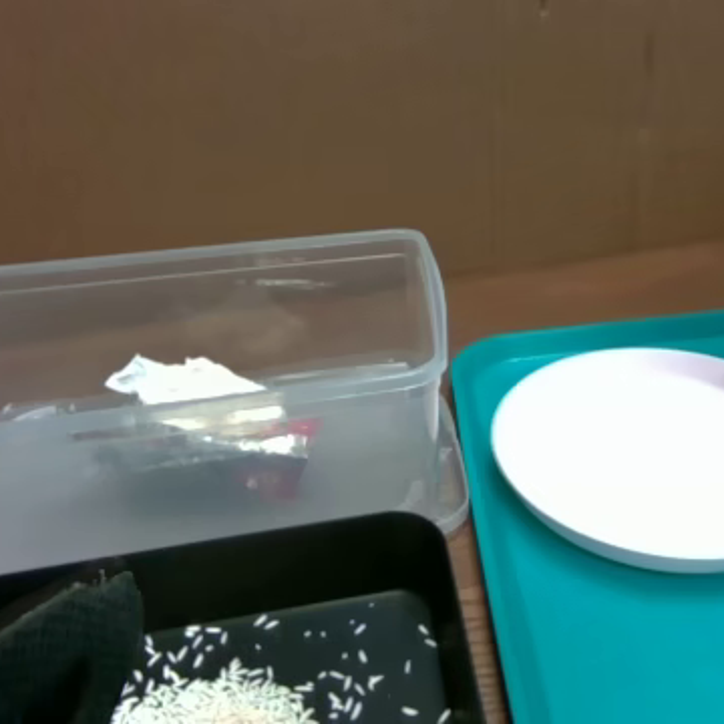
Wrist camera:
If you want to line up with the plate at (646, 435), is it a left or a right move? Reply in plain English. Hmm, right.
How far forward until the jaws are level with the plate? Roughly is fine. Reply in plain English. Approximately 26 centimeters.
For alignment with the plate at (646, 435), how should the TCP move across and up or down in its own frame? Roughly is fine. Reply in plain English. Shift 11 centimeters to the right and 14 centimeters down.
